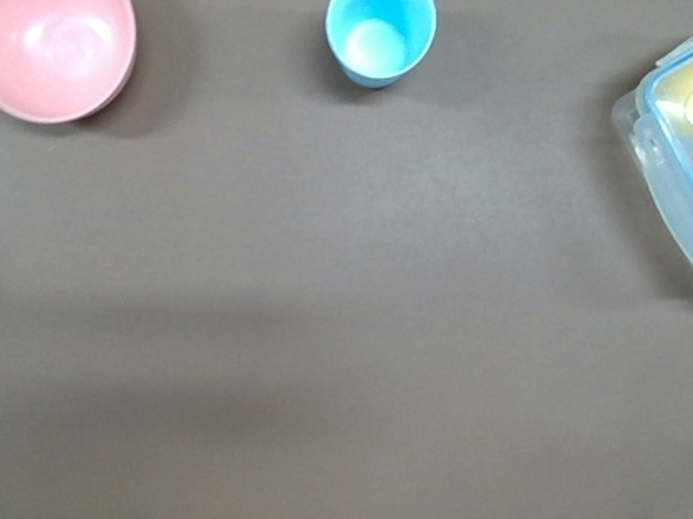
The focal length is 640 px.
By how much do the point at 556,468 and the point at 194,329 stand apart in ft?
1.122

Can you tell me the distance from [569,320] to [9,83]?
0.511 m

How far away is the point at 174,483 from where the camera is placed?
0.558m

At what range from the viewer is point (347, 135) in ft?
1.806

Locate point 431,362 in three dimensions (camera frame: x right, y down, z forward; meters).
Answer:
(0.074, 0.090, 0.557)

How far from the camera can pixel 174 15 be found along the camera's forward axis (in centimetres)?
54.4

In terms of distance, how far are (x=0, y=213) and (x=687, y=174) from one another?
554mm

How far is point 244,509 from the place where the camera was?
56.0 centimetres

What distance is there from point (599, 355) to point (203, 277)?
350 mm

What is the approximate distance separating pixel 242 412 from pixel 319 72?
29.9 cm

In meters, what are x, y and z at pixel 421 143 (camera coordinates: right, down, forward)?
(0.063, -0.097, 0.552)

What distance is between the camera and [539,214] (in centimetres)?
55.6

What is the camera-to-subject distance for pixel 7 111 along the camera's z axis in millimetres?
545

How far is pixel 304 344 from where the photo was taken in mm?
554

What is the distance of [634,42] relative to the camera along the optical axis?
550mm

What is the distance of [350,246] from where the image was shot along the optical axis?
0.553 meters

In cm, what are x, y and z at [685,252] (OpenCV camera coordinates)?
(28.1, -0.5, 54.6)

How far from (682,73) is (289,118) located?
298 millimetres
